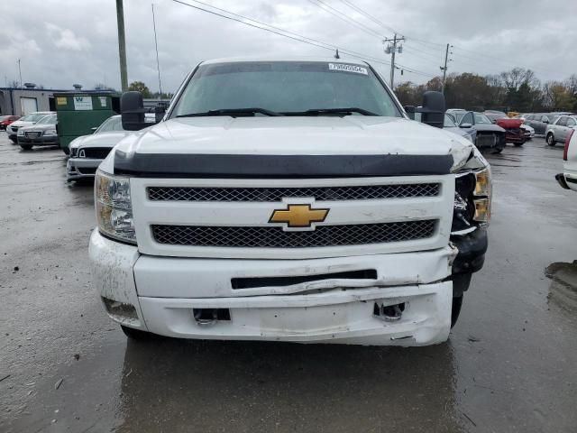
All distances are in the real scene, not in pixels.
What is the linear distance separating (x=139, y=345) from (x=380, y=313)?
1683 millimetres

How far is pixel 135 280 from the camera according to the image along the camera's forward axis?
2086mm

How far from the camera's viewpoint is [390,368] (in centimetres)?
269

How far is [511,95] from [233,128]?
7992 cm

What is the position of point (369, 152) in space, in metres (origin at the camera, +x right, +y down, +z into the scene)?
(0.38, -0.30, 2.07)

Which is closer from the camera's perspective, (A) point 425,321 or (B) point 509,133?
(A) point 425,321

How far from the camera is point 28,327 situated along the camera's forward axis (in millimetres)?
3213

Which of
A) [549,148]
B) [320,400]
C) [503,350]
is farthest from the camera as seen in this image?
[549,148]

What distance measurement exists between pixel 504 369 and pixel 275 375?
4.55 ft

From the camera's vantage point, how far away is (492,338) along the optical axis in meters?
3.03

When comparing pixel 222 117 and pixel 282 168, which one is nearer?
pixel 282 168

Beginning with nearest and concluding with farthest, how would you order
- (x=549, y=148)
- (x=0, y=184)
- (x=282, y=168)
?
(x=282, y=168) < (x=0, y=184) < (x=549, y=148)

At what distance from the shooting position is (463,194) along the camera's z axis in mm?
2400

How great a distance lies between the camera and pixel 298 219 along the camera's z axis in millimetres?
2041

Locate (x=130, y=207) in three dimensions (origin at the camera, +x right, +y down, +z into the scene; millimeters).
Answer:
(-777, -46, 2164)

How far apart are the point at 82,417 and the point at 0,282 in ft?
8.00

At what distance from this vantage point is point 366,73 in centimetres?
388

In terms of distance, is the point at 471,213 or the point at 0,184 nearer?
the point at 471,213

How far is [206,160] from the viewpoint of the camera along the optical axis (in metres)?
2.01

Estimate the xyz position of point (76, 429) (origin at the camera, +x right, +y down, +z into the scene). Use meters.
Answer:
(-1.05, 1.05, 2.17)

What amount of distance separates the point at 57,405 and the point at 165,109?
2.71 meters

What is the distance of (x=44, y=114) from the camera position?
77.8 ft

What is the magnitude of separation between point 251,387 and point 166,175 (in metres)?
1.29
